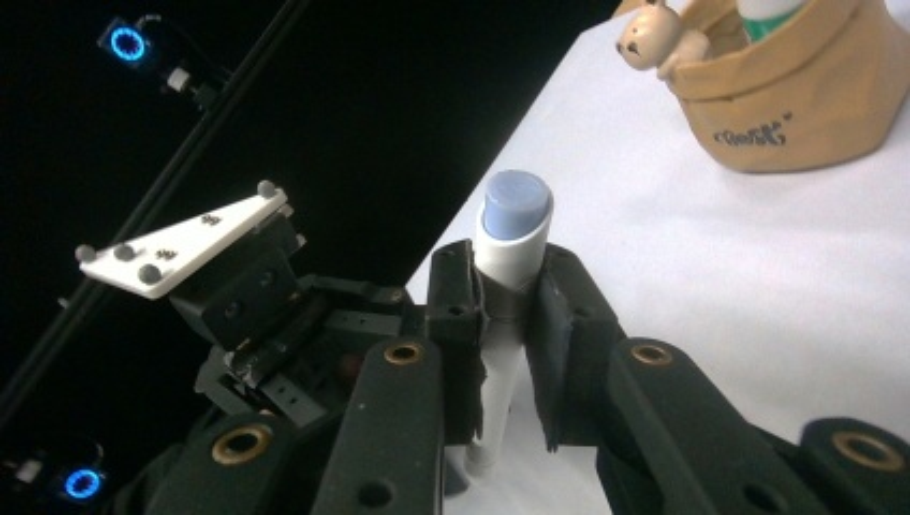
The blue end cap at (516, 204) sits 3in from the camera.
